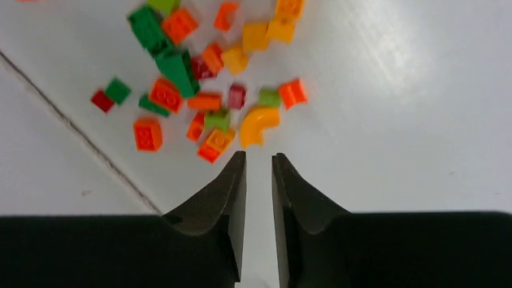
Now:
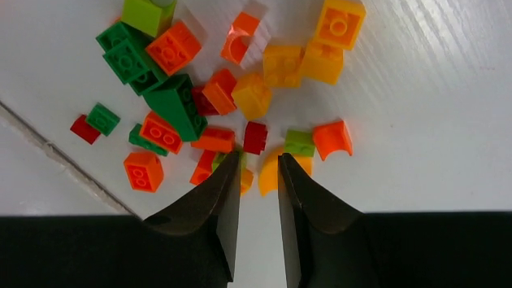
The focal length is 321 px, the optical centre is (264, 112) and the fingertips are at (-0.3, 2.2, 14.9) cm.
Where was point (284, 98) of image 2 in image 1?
[257, 63]
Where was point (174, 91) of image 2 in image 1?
[179, 56]
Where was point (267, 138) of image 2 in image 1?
[245, 97]
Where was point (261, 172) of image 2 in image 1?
[241, 127]
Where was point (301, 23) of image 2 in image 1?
[266, 6]
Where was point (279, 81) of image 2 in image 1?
[253, 46]
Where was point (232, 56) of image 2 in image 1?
[222, 26]
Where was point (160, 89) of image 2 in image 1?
[169, 55]
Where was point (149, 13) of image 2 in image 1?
out of view
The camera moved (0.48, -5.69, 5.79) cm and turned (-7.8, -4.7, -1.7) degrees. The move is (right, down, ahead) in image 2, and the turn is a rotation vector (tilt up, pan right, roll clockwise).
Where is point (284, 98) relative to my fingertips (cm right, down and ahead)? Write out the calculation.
Match in image 1: (257, 63)
Lens distortion: small
Corrected for the turn = (257, 63) rotated by (7.8, 4.7, 1.7) degrees = (286, 17)
Parallax in y = 17 - 98 = -81 px
Pixels from centre = 17 - 112 = -95 px
Depth = (focal length * move down - pixels from centre * move ahead) / parallax = (321 * (-5.69) - (-95) * 5.79) / (-81) = (-1826.49 - (-550.05)) / (-81) = -1276.44 / (-81) = 15.8 cm
Right of the camera = (x - centre x) * depth / focal length = (284 - 264) * 15.8 / 321 = 1.0 cm
Down from the camera = (y - centre y) * depth / focal length = (98 - 112) * 15.8 / 321 = -0.7 cm
Offset = (right, down, depth) - fingertips = (1.0, -0.7, 15.8) - (-0.3, 2.2, 14.9) = (1.3, -2.9, 0.9) cm
Between the fingers? no
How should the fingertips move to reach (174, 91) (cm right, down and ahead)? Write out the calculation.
Match in image 1: (179, 56)
Lens distortion: small
Corrected for the turn = (179, 56) rotated by (7.8, 4.7, 1.7) degrees = (207, 9)
Parallax in y = 9 - 91 = -82 px
Pixels from centre = 9 - 112 = -103 px
Depth = (focal length * move down - pixels from centre * move ahead) / parallax = (321 * (-5.69) - (-103) * 5.79) / (-82) = (-1826.49 - (-596.37)) / (-82) = -1230.12 / (-82) = 15.0 cm
Right of the camera = (x - centre x) * depth / focal length = (174 - 264) * 15.0 / 321 = -4.2 cm
Down from the camera = (y - centre y) * depth / focal length = (91 - 112) * 15.0 / 321 = -1.0 cm
Offset = (right, down, depth) - fingertips = (-4.2, -1.0, 15.0) - (-0.3, 2.2, 14.9) = (-3.9, -3.2, 0.1) cm
Between the fingers? no
